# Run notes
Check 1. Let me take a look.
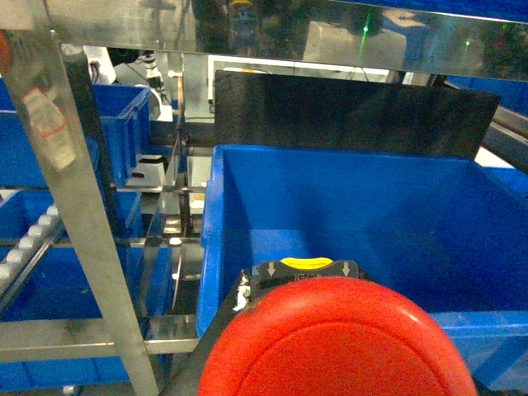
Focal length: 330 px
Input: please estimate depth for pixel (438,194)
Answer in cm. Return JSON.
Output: {"answer_cm": 61.9}
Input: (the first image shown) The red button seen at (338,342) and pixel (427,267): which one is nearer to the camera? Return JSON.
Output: {"answer": "red button seen at (338,342)"}
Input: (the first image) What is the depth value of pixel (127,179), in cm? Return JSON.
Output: {"answer_cm": 77.7}
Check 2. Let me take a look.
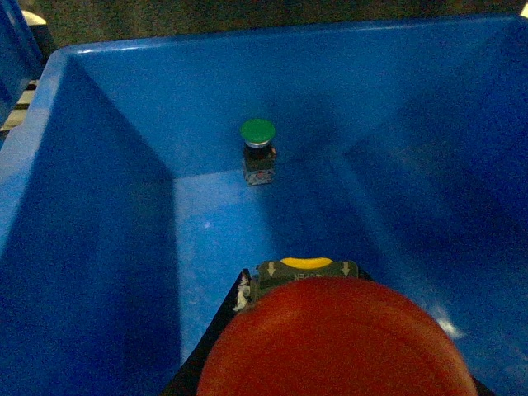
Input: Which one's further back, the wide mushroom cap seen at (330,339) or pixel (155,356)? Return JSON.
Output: {"answer": "pixel (155,356)"}
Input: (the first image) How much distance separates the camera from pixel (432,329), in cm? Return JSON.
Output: {"answer_cm": 8.2}
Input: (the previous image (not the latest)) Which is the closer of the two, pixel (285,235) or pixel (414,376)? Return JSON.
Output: {"answer": "pixel (414,376)"}
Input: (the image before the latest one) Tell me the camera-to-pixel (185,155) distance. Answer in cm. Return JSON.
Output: {"answer_cm": 100.2}
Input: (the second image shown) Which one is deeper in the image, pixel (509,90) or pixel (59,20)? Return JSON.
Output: {"answer": "pixel (509,90)"}
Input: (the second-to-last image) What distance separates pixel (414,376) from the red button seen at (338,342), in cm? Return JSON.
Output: {"answer_cm": 1.5}
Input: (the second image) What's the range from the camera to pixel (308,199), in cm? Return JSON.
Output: {"answer_cm": 39.4}
